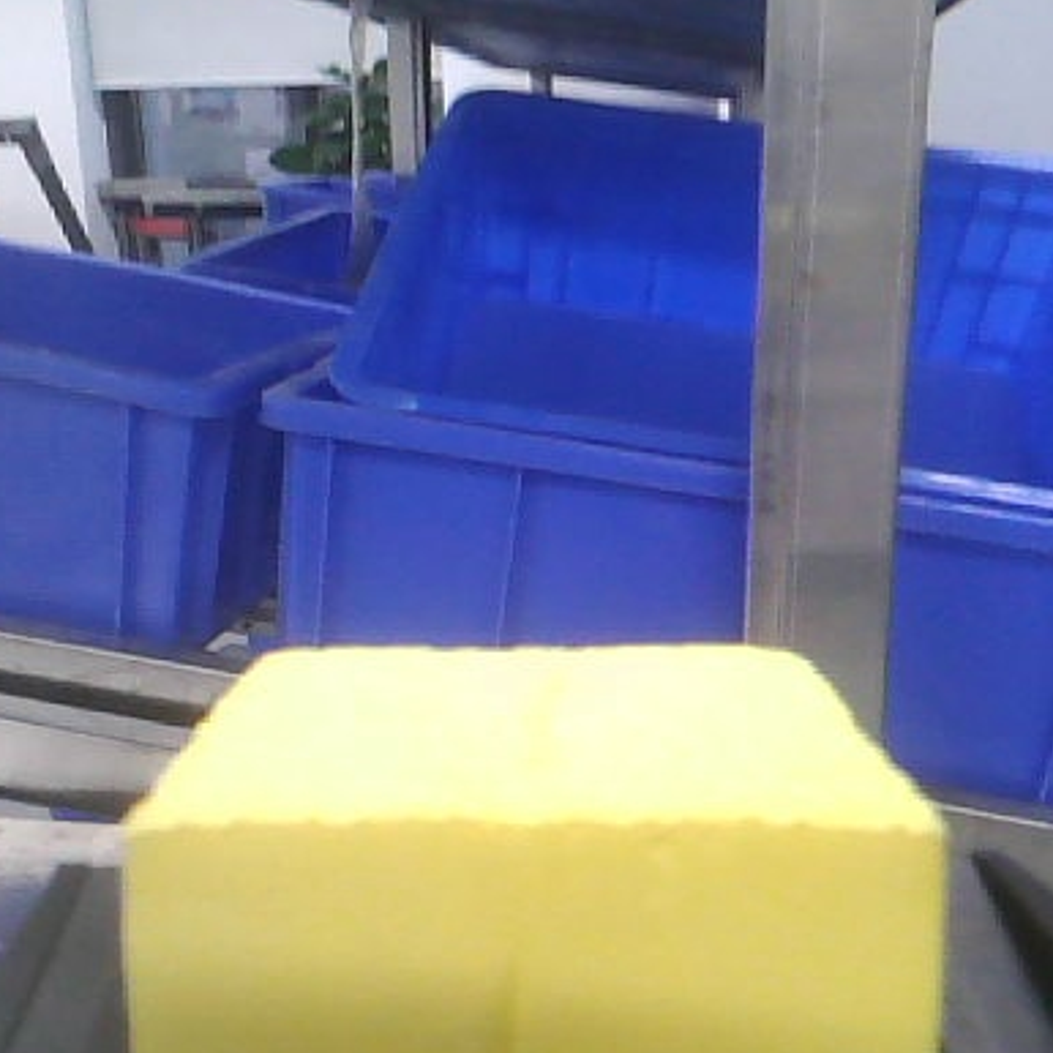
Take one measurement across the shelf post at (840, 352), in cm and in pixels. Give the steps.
Real size ≈ 5.9 cm
Edges: (755, 348), (905, 356)
Size in pixels = √((905 − 755)² + (356 − 348)²) = 150 px
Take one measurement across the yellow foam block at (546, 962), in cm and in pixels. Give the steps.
Real size ≈ 4.7 cm
Edges: (126, 962), (942, 962)
Size in pixels = 942 − 126 = 816 px
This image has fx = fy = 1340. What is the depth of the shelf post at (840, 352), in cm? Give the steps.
Distance from the camera = focal length × real size / size in pixels = 1340 × 5.9 / 150 = 52.7 cm
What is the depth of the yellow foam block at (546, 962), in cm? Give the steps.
Distance from the camera = focal length × real size / size in pixels = 1340 × 4.7 / 816 = 7.7 cm
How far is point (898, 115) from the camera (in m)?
0.505
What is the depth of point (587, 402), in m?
0.879
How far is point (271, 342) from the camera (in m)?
0.904
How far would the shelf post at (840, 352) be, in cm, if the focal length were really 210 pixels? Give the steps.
Distance from the camera = focal length × real size / size in pixels = 210 × 5.9 / 150 = 8.3 cm
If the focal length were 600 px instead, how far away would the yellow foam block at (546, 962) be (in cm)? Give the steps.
Distance from the camera = focal length × real size / size in pixels = 600 × 4.7 / 816 = 3.5 cm
